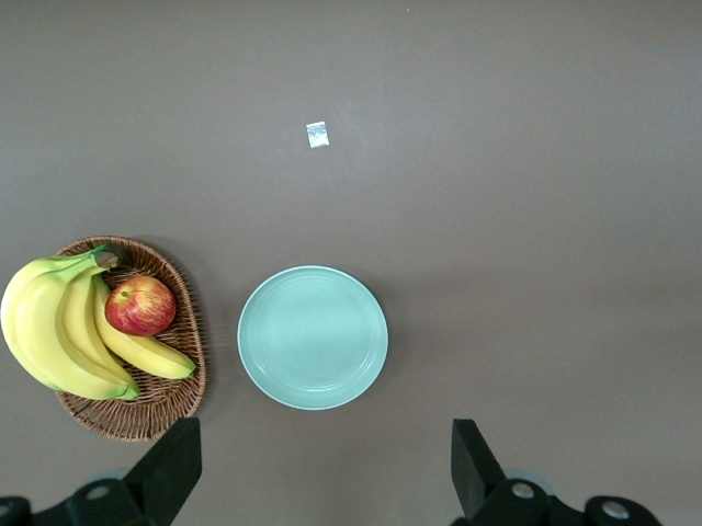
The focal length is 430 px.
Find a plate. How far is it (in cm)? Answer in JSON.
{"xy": [313, 328], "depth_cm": 57.9}
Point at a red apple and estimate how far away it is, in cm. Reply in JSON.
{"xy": [139, 307], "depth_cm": 49.9}
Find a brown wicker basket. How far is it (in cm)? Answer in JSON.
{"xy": [143, 419], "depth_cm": 58.6}
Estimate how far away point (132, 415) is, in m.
0.587
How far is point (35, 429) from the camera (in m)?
0.607
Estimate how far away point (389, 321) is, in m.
0.581
